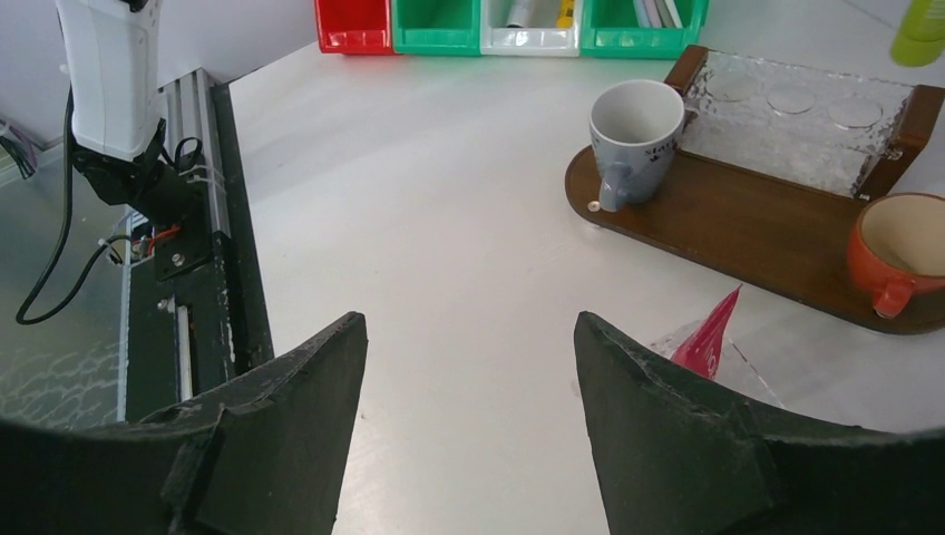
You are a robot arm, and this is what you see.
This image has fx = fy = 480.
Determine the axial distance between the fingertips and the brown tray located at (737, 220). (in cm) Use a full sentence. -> The forward offset of the brown tray located at (737, 220) from the gripper's fingertips along the approach axis is 19.6 cm.
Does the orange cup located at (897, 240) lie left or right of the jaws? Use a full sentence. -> Horizontally, the orange cup located at (897, 240) is offset from the gripper to the right.
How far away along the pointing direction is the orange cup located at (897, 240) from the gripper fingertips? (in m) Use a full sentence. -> The forward distance from the fingertips along the gripper's axis to the orange cup located at (897, 240) is 0.128 m.
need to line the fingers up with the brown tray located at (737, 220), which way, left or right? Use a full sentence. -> The lateral correction needed for the brown tray located at (737, 220) is to the right.
